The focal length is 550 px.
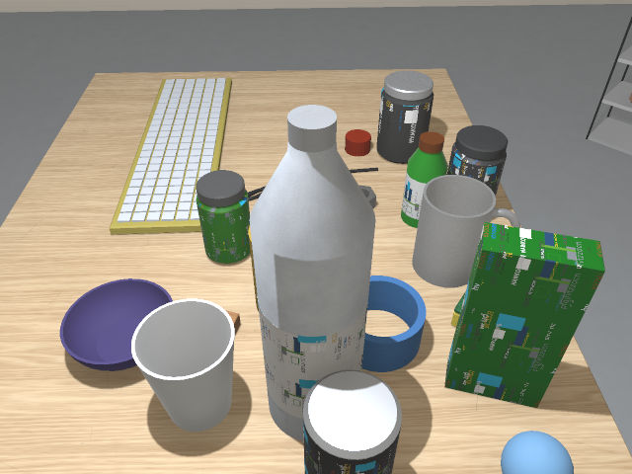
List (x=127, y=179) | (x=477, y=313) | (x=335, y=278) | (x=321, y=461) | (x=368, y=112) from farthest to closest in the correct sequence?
(x=368, y=112)
(x=127, y=179)
(x=477, y=313)
(x=321, y=461)
(x=335, y=278)

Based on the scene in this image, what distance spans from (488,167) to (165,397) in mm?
452

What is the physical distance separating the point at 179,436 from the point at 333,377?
0.586ft

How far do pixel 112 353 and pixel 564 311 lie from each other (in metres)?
0.439

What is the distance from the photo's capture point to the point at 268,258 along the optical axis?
36.4cm

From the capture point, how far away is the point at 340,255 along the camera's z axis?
1.156ft

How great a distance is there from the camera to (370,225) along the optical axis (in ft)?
1.213

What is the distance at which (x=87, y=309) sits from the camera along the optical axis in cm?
59.0

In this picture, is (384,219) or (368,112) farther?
(368,112)

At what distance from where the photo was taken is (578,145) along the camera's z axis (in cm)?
232.6

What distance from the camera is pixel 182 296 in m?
0.639

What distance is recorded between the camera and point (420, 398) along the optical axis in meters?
0.538

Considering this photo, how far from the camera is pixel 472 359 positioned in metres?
0.509

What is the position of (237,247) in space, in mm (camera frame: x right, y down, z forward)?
(-95, 13, 660)

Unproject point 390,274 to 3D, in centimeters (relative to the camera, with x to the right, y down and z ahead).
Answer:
(9.1, 4.5, 66.7)

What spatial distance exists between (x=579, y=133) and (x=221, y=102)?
6.446 ft

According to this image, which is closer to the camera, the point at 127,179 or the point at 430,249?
the point at 430,249
